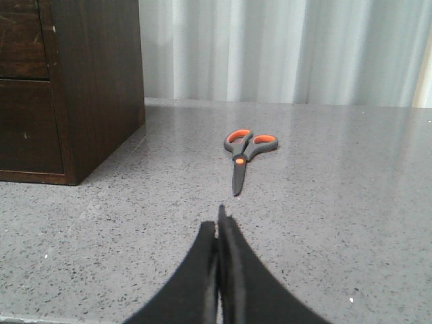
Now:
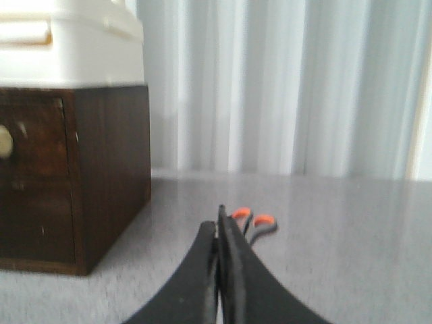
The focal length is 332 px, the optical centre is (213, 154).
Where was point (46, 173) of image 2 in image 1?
[22, 70]
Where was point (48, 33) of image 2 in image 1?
out of view
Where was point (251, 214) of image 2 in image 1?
[251, 134]
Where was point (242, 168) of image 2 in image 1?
[242, 97]
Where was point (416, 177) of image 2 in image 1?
[423, 105]
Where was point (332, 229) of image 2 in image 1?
[335, 147]
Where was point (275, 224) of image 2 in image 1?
[276, 142]
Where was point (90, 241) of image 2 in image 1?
[79, 149]
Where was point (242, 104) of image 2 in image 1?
[242, 25]
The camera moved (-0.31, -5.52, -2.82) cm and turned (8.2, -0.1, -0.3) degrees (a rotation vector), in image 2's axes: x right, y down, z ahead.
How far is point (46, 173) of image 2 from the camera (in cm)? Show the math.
Match in image 1: (22, 70)
Lens distortion: small
Corrected for the turn = (22, 70) rotated by (-8.2, 0.1, 0.3) degrees = (28, 118)
Parallax in y = 118 - 173 = -55 px
Pixels from centre = 118 - 154 = -36 px
Depth = (focal length * move down - pixels from centre * move ahead) / parallax = (332 * (-5.52) - (-36) * (-2.82)) / (-55) = (-1832.64 - 101.52) / (-55) = -1934.16 / (-55) = 35.2 cm
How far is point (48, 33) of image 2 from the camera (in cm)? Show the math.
Match in image 1: out of view, so can't triangulate
Estimated depth: about 33.2 cm
